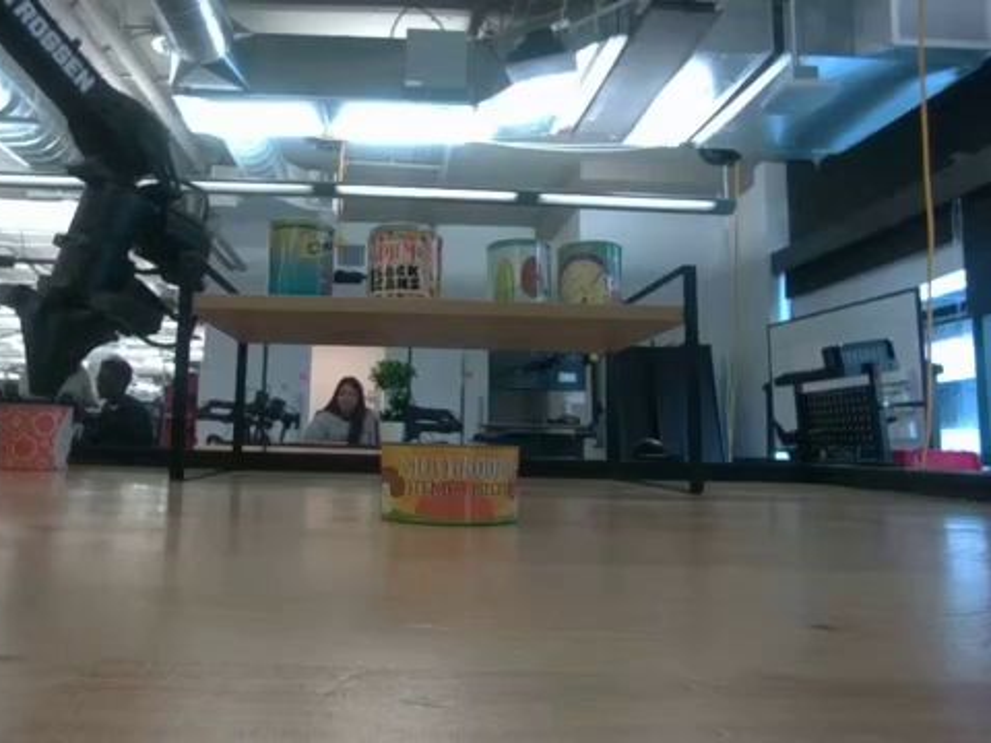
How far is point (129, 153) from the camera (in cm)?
62.6
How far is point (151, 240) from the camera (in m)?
0.67
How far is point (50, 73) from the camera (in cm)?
58.4
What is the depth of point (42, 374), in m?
0.61
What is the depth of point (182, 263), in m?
0.69
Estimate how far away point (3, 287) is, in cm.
63.4
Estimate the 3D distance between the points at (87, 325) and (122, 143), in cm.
17.4
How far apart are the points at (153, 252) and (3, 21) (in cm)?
22.1
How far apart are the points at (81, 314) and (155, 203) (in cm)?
15.3
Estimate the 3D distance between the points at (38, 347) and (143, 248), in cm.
14.0
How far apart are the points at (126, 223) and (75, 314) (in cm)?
9.9
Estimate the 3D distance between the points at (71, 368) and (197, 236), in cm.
18.7
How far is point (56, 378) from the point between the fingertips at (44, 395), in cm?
2.1
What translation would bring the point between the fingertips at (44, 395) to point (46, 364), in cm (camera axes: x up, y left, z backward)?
2.8, -0.8, 1.2
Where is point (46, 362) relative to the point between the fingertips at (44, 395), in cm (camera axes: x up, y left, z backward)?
2.9, -0.8, 1.2
